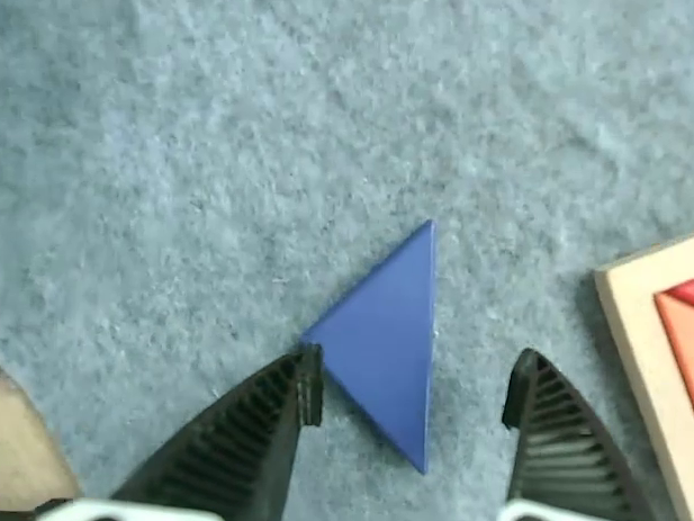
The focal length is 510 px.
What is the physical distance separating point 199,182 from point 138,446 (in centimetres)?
7.4

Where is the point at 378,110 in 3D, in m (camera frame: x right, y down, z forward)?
(0.008, -0.040, 0.135)

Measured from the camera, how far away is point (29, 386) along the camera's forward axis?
14.2 cm

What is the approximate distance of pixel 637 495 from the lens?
0.079m

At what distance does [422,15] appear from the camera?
134 millimetres

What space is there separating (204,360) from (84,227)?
0.048 meters

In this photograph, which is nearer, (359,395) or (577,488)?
(577,488)

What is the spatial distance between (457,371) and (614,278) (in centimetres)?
4.6

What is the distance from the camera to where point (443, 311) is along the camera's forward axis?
137 mm

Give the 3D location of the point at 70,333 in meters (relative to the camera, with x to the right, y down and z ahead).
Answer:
(-0.076, 0.020, 0.141)

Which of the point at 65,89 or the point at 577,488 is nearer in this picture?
the point at 577,488

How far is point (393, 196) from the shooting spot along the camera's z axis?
0.136m

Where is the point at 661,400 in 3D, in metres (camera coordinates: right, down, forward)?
(0.079, 0.035, 0.127)

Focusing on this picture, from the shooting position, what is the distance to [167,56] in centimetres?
13.7

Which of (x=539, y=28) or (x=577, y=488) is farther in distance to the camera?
(x=539, y=28)

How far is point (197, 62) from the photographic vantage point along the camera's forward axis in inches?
5.39

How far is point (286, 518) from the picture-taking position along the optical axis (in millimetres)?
139

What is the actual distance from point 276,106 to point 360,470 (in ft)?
0.332

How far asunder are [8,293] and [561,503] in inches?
5.66

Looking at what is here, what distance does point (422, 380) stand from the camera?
0.128 meters

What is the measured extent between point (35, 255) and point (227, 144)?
61mm
